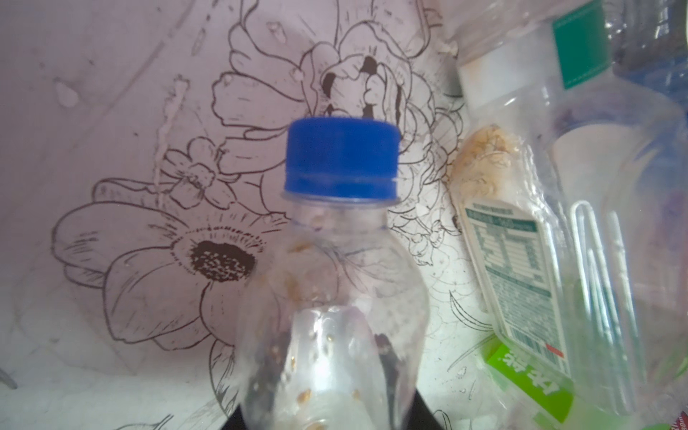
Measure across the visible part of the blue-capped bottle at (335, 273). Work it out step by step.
Real size ≈ 8.1 cm
Edge pixels: (252, 273), (420, 273)
Size in pixels = 420 - 252 = 168 px
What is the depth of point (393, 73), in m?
0.101
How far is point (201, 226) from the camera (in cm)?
8.8
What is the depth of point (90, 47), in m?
0.070
